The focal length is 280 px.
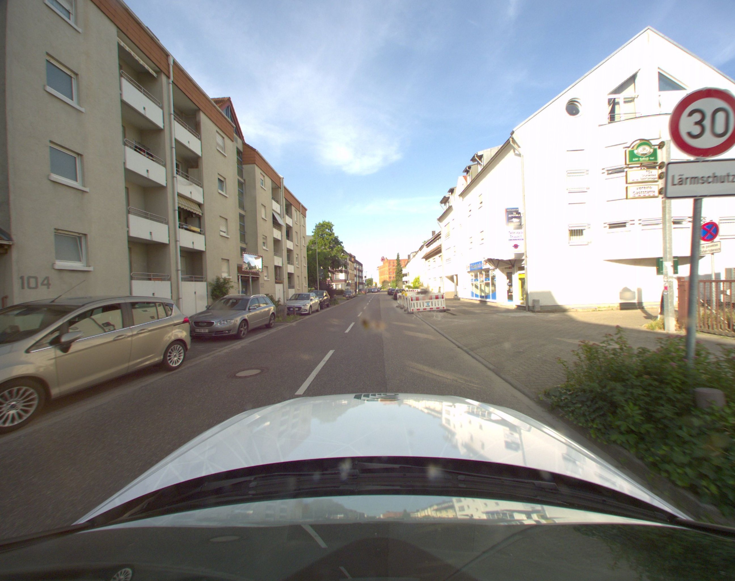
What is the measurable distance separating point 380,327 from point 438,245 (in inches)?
1070

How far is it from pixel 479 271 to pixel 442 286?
13450mm

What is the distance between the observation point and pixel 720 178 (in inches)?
94.7

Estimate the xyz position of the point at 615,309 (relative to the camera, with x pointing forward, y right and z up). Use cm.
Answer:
(1325, 1172, -101)

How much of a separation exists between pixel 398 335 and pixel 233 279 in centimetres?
1502

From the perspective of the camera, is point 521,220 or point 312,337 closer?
point 312,337

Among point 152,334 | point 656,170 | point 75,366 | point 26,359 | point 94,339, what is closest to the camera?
point 656,170

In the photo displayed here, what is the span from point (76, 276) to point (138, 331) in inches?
292

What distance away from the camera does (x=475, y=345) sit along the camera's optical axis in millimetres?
7076

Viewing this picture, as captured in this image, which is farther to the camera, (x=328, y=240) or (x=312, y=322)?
(x=328, y=240)

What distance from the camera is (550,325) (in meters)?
9.68

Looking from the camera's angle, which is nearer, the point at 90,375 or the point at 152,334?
the point at 90,375

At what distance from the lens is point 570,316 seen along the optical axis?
11627 mm

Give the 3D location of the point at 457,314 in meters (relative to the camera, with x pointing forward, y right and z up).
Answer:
(14.44, 4.46, -1.32)

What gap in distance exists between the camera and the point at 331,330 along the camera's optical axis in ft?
35.2

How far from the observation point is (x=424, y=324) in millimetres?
11624

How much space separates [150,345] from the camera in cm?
517

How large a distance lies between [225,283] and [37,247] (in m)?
9.05

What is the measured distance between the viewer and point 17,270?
307 inches

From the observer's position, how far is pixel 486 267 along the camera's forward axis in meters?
19.9

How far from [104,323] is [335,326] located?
23.7 feet

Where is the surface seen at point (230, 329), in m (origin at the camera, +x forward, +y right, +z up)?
(8.72, -4.52, -1.26)

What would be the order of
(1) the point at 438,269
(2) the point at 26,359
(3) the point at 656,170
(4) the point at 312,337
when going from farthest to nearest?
(1) the point at 438,269 > (4) the point at 312,337 > (2) the point at 26,359 > (3) the point at 656,170
